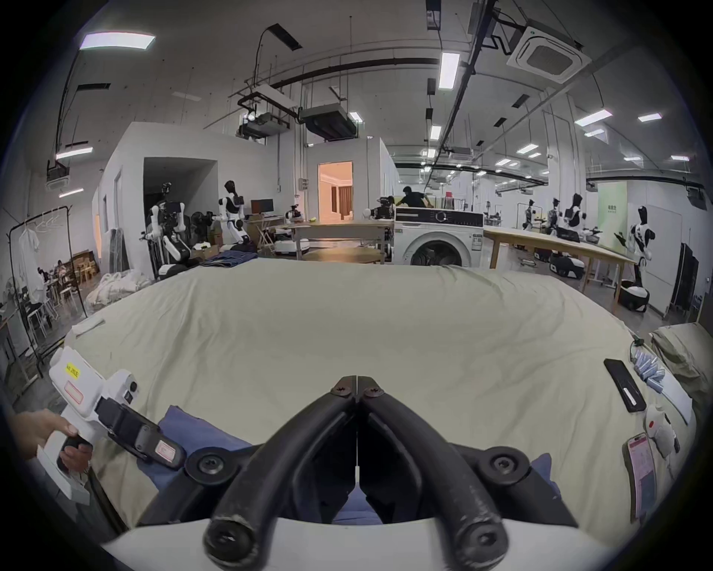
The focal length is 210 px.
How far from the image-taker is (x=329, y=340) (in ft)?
1.323

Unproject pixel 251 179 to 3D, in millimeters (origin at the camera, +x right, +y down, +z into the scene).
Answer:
(-2848, -2864, 4808)

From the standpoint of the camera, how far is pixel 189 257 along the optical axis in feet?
7.717

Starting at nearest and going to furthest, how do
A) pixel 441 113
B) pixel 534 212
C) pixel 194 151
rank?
pixel 194 151
pixel 534 212
pixel 441 113

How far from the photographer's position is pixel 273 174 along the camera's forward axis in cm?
550.0

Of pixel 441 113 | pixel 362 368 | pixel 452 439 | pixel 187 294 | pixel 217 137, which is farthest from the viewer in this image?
pixel 441 113

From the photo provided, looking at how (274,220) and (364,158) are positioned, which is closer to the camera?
(274,220)

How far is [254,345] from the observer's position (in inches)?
14.85

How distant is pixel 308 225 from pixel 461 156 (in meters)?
8.344

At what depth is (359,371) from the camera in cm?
32.0

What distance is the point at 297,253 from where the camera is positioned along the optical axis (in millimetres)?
1866

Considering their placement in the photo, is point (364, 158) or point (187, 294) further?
point (364, 158)

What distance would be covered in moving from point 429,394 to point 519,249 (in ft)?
21.387

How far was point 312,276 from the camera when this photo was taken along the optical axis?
812 millimetres

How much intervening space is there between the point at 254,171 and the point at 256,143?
0.937m

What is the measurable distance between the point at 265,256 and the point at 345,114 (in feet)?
13.823

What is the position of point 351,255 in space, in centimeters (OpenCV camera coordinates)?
(-4.4, -27.0, 186.3)

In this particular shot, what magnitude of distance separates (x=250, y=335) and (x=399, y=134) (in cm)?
956.5

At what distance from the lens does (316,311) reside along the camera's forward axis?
1.707 ft

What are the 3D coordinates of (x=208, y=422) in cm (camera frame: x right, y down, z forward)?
(-19.9, 18.5, 19.8)

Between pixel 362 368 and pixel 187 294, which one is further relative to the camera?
pixel 187 294

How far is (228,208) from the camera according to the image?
318.6 centimetres

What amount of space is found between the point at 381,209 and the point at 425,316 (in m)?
2.386
